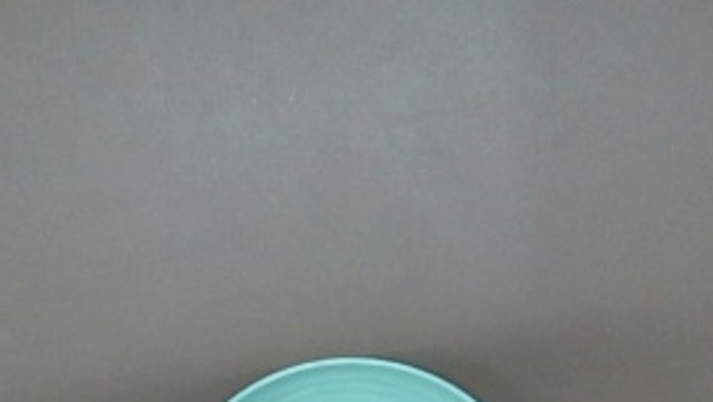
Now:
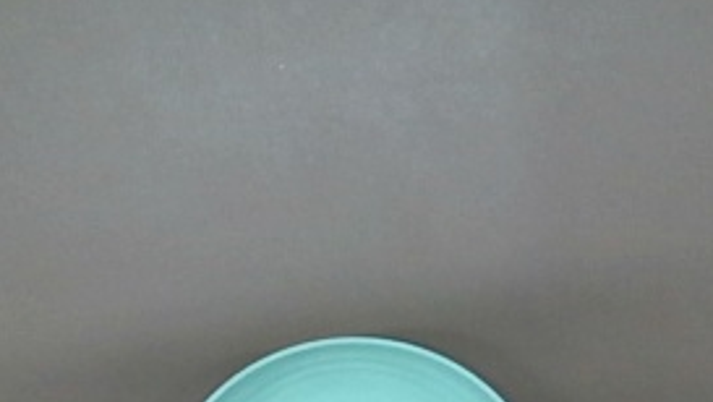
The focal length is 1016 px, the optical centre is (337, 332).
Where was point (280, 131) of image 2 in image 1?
[289, 160]
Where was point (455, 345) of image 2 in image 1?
[453, 369]
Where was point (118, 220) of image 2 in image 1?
[132, 242]
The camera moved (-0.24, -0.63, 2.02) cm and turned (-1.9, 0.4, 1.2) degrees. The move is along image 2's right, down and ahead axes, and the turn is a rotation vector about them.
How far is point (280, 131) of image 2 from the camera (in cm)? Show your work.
In image 1: (289, 160)
Lens distortion: small
With the camera's turn undone = (289, 160) rotated by (1.9, -0.4, -1.2) degrees = (278, 126)
Disparity in y = 126 - 131 = -5 px, too small to triangulate
Estimated depth: about 50.0 cm
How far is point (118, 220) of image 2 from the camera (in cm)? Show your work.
In image 1: (132, 242)
Lens distortion: small
With the camera's turn undone = (132, 242) rotated by (1.9, -0.4, -1.2) degrees = (122, 212)
Disparity in y = 212 - 220 = -8 px, too small to triangulate
Estimated depth: about 50.6 cm
